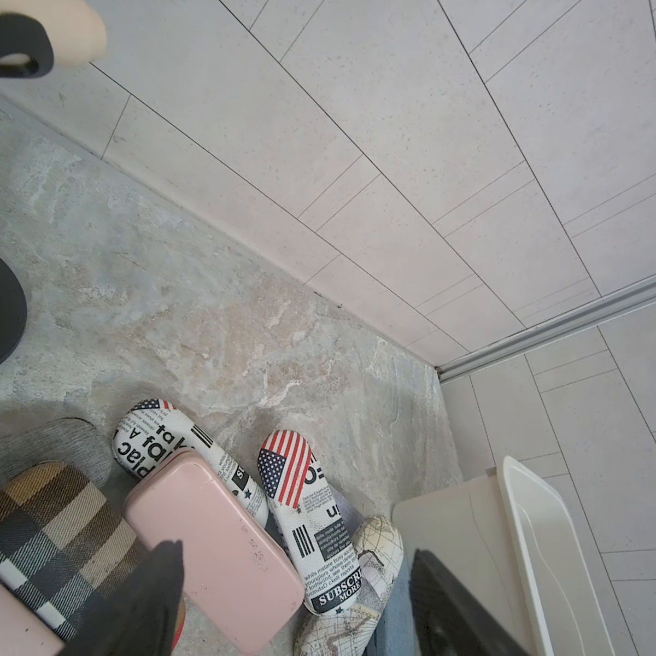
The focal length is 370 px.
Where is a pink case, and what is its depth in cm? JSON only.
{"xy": [244, 584], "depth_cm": 29.2}
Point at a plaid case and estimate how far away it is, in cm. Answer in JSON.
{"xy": [54, 540], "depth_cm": 20.7}
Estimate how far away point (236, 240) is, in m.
0.506
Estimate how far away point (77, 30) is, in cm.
16.9
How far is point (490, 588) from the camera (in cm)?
38.0
